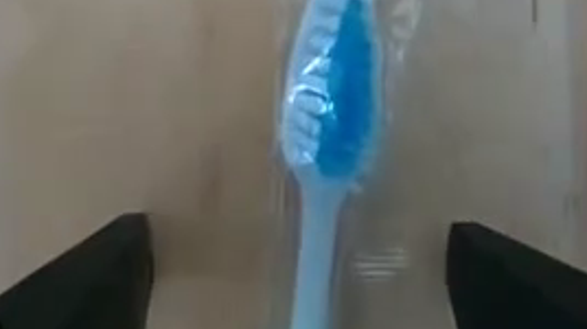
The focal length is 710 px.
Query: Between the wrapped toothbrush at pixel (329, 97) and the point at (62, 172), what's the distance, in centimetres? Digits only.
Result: 4.1
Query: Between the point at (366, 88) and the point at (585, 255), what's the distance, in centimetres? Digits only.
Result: 4.5
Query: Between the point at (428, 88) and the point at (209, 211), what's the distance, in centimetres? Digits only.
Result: 3.8
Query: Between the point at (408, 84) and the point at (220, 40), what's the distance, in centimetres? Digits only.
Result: 2.9
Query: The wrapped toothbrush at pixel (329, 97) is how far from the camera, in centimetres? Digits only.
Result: 10.4
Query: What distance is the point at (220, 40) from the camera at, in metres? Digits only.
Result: 0.104
